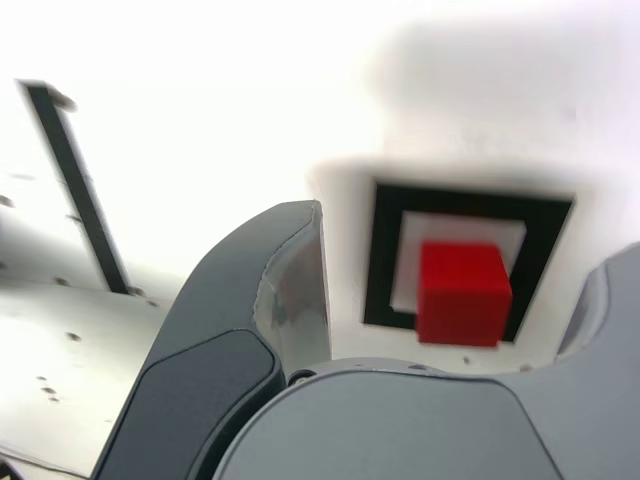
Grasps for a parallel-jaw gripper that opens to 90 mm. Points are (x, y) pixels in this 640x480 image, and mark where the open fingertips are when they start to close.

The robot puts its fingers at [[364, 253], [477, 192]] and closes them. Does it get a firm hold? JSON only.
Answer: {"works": false, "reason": "slips"}

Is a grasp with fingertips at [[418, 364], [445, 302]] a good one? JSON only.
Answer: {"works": false, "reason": "finger_hits_object"}

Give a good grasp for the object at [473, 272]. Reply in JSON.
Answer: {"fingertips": [[396, 278], [515, 284]]}

